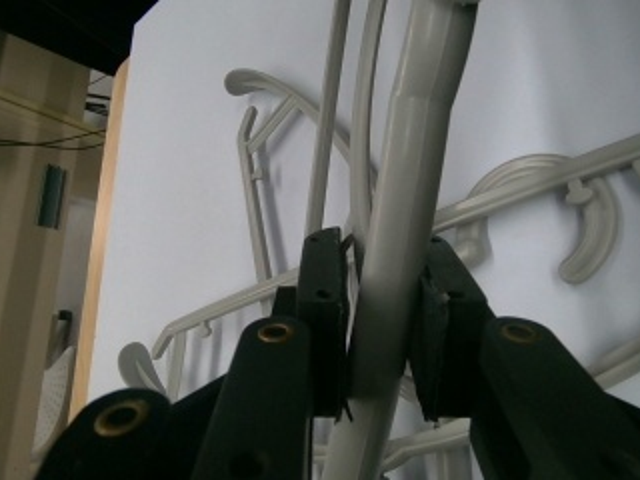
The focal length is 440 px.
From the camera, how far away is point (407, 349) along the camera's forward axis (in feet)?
0.290

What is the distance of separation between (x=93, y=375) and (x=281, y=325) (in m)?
0.442

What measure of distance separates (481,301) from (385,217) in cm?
2.3

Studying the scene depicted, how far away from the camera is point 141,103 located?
49.1 centimetres

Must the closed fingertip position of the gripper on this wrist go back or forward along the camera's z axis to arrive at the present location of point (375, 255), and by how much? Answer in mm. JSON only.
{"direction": "back", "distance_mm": 28}

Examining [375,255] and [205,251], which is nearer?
[375,255]

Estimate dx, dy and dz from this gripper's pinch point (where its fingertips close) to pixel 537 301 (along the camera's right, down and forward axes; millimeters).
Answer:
(80, 18, 67)

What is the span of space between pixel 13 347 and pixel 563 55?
1.492 metres

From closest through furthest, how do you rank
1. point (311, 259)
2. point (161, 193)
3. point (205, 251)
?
1. point (311, 259)
2. point (205, 251)
3. point (161, 193)

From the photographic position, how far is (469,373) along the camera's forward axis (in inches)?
3.02

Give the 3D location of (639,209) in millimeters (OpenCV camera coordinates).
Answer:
(121, -12, 162)

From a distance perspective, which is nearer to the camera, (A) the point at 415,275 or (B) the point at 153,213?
(A) the point at 415,275

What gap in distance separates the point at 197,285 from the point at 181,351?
0.052m

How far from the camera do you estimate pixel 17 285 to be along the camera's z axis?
1286 mm

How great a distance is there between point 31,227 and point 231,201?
1309 mm

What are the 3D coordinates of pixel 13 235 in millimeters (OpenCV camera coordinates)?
(-923, -15, 1310)

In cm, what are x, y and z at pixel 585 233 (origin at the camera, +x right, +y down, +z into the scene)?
(10.5, -0.3, 16.9)

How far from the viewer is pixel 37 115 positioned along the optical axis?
1448 mm

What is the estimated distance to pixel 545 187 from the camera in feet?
0.590

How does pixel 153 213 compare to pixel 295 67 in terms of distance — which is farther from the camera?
pixel 153 213

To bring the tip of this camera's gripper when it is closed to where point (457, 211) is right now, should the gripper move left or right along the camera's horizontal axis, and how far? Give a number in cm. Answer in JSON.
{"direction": "right", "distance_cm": 5.2}

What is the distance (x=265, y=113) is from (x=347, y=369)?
27.8cm

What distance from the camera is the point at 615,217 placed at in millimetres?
163

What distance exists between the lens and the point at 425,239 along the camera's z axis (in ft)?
0.276

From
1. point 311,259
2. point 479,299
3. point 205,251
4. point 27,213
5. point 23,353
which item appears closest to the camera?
point 479,299

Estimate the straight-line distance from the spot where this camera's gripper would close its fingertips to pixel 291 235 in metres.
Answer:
0.177

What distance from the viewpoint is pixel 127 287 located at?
0.426 m
